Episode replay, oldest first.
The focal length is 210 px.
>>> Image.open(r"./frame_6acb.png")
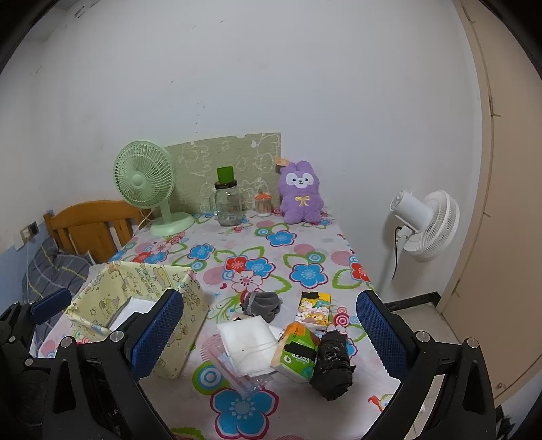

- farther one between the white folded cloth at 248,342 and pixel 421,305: Pixel 421,305.
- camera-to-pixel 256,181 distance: 749 mm.
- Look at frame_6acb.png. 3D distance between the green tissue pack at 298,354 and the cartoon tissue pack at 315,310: 92 mm.
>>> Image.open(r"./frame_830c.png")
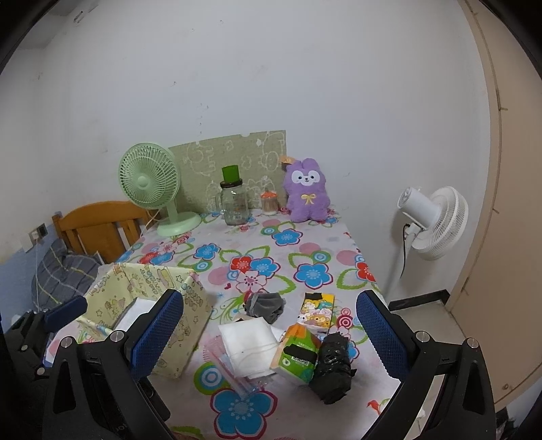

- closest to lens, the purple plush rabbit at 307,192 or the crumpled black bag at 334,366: The crumpled black bag.
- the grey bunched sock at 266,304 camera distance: 318 mm.
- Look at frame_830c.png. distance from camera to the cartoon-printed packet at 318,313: 298 mm.
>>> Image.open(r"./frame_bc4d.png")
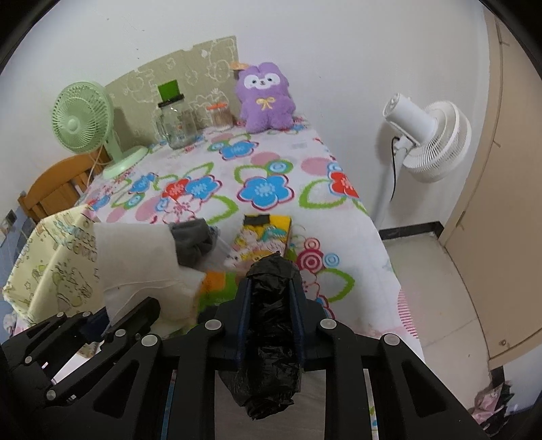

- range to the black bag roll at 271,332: 103 mm.
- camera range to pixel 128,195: 361 mm.
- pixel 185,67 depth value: 433 mm.
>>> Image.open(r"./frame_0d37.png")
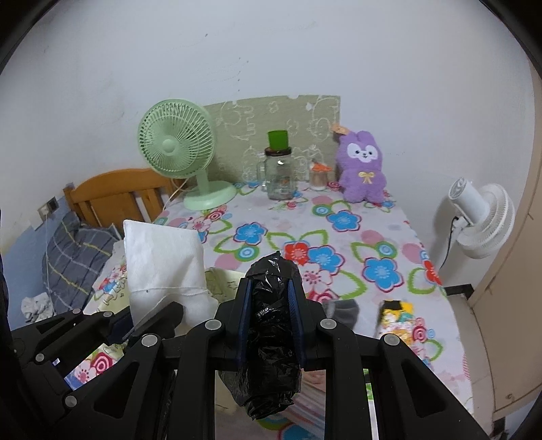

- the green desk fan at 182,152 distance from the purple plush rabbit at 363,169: 456 mm.
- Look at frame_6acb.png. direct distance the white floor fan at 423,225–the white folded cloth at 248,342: 698 mm.
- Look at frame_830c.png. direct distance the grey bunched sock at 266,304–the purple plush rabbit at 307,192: 409 mm.
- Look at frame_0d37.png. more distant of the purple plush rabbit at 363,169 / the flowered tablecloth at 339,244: The purple plush rabbit.
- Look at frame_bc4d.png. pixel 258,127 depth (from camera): 458 mm.
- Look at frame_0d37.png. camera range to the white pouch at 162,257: 130 mm.
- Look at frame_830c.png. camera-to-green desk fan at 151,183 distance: 526 mm.
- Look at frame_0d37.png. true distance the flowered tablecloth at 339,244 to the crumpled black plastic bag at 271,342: 337 mm.
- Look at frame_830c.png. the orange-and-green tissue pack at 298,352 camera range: 230 mm.
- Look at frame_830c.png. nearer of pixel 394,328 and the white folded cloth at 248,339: Pixel 394,328.
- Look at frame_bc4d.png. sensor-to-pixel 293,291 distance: 105 mm.
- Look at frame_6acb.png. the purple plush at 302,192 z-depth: 638 mm.
